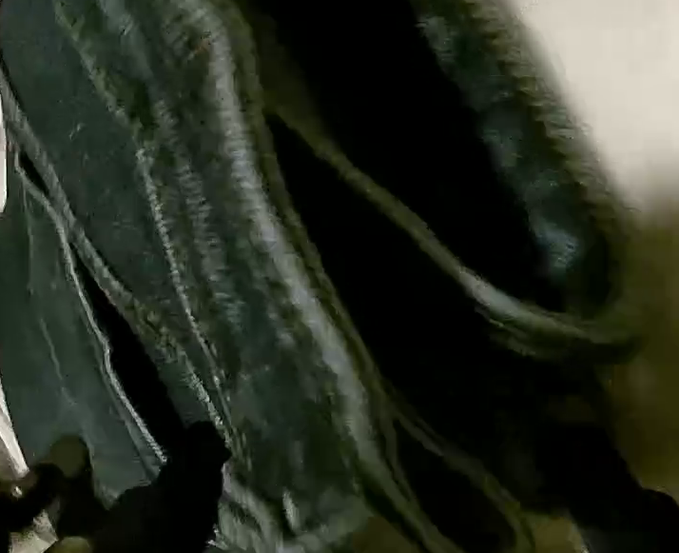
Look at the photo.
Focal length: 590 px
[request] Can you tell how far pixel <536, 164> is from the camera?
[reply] Around 82 millimeters.
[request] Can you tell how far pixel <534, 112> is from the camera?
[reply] Around 80 millimeters.
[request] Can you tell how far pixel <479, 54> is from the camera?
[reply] Around 81 millimeters.
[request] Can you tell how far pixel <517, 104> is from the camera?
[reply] Around 80 millimeters.
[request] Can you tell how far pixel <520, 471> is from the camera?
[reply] Around 94 millimeters.
